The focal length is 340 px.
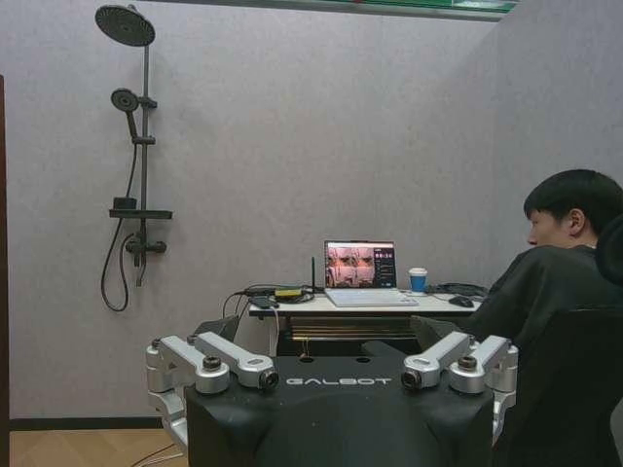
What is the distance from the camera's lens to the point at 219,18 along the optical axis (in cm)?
155.6

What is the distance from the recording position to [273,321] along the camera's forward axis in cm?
139.9

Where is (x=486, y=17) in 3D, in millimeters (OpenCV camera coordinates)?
(1601, -1944, 2999)

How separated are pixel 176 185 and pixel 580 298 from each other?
150.0cm

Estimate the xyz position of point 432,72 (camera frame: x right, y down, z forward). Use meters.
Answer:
(0.607, -0.788, 1.638)

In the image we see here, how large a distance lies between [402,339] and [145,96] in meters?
1.504

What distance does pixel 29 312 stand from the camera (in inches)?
59.41

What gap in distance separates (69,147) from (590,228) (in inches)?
75.92

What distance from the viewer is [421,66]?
64.29 inches

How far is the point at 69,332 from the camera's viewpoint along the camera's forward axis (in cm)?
152.2

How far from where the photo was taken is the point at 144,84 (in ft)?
4.910

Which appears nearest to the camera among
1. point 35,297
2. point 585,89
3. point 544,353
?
point 544,353

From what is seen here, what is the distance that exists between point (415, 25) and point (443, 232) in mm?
1021

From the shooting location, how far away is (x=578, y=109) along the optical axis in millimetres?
1180

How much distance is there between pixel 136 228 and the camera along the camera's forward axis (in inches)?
60.51

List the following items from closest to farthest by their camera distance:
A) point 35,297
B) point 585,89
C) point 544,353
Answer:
point 544,353, point 585,89, point 35,297

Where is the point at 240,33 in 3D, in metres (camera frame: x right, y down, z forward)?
(-0.322, -0.936, 1.563)

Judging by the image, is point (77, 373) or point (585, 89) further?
point (77, 373)

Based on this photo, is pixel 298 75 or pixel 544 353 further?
pixel 298 75

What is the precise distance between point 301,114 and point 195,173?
1.874 feet

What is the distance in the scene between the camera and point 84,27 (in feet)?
4.977

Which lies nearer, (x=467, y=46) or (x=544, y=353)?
(x=544, y=353)

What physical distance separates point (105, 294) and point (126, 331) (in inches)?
7.70
